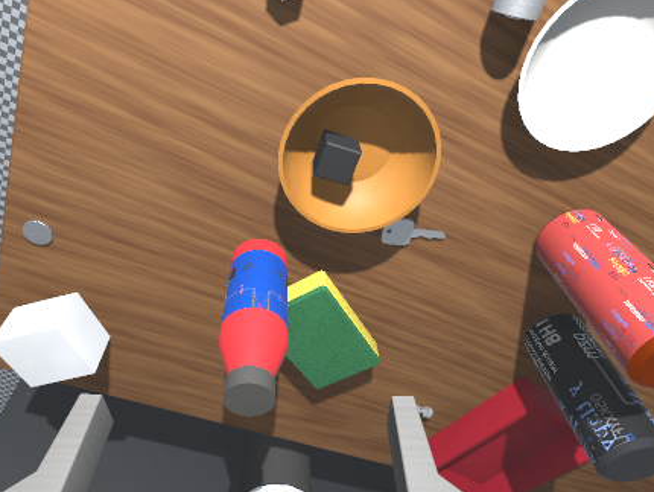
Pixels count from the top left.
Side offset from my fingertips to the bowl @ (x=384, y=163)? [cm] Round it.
7 cm to the right.
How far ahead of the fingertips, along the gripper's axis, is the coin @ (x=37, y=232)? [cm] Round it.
21 cm.
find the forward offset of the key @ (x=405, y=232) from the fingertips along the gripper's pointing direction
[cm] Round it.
22 cm.
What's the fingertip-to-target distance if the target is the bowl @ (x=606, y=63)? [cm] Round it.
30 cm.
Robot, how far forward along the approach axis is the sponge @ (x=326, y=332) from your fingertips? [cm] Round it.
19 cm.
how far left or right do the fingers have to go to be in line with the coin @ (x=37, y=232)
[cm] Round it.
19 cm to the left.
